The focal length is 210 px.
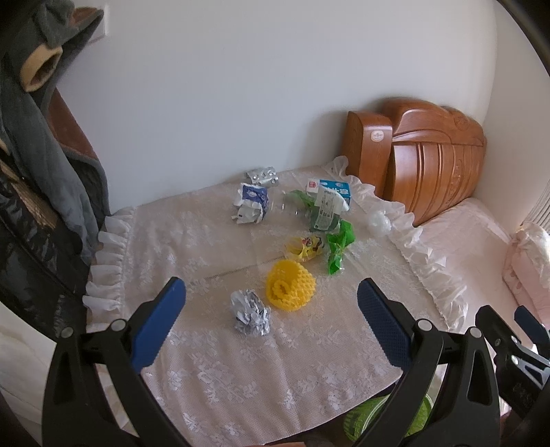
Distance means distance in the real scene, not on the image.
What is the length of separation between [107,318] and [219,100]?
53.4 cm

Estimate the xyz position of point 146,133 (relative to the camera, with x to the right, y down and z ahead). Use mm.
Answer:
(-308, -224, 424)

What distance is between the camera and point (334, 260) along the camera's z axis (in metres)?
0.365

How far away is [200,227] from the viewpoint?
1.505ft

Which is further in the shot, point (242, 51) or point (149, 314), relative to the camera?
point (242, 51)

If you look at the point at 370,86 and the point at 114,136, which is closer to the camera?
the point at 114,136

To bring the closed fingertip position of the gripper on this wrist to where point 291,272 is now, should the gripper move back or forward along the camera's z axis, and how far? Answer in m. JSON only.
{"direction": "forward", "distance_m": 0.186}

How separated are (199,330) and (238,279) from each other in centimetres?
11.5

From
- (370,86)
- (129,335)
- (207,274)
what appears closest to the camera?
(129,335)

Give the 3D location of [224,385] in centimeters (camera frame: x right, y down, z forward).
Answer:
(-6.6, 23.3, 23.4)

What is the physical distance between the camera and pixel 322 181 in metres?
0.515

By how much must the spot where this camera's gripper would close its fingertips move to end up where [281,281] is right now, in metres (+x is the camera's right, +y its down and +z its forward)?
(0.016, 0.054, 0.186)

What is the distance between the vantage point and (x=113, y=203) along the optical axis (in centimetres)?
49.0

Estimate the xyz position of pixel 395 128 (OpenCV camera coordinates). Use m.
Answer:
(0.393, -0.302, 0.535)

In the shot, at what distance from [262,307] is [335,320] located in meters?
0.122

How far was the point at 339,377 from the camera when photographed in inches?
9.42

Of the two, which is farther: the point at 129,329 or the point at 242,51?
the point at 242,51

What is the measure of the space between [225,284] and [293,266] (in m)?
0.125

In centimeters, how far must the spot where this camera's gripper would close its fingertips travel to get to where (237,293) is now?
17.2

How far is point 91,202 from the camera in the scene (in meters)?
0.420

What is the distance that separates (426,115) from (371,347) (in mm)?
774

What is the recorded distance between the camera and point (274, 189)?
561 millimetres

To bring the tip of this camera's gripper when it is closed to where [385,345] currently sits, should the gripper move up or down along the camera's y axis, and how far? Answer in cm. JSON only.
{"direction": "down", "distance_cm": 2.0}

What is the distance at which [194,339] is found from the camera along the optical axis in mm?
284

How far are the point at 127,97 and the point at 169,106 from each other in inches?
4.57

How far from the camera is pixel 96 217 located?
0.449m

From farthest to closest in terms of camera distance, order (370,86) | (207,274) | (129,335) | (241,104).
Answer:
(370,86) → (241,104) → (207,274) → (129,335)
